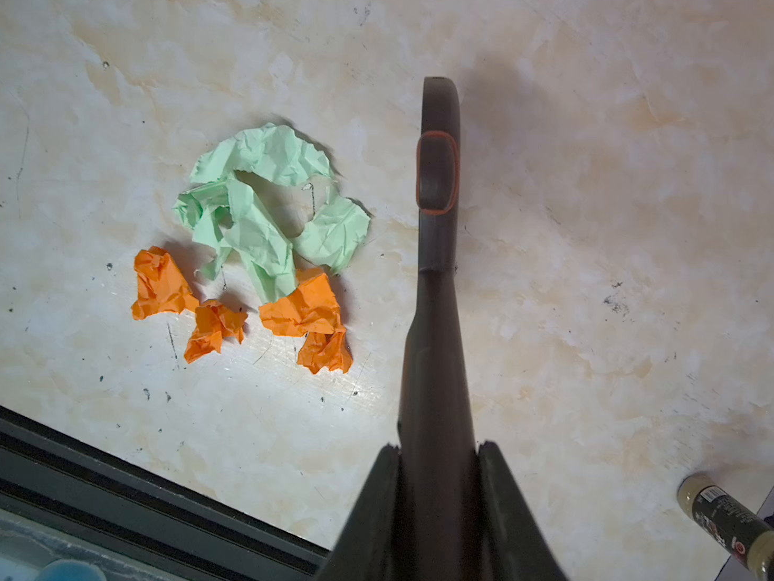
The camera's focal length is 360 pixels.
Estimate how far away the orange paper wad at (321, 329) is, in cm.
26.6
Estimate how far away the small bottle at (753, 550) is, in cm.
27.6
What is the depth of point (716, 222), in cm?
31.5
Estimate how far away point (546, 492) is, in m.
0.321
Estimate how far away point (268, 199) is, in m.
0.257
